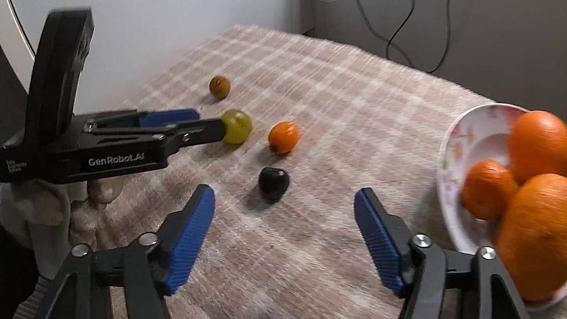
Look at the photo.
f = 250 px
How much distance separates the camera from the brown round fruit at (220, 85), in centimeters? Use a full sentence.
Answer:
From where the picture was taken, the brown round fruit at (220, 85) is about 27.6 cm away.
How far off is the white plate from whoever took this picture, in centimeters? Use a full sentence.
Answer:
The distance between the lens and the white plate is 15.8 cm.
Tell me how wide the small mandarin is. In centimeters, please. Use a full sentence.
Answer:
From the image, the width of the small mandarin is estimated at 2.7 cm.
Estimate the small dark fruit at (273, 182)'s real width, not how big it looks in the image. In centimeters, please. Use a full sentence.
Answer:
To grasp the small dark fruit at (273, 182), the gripper must open about 2.2 cm.
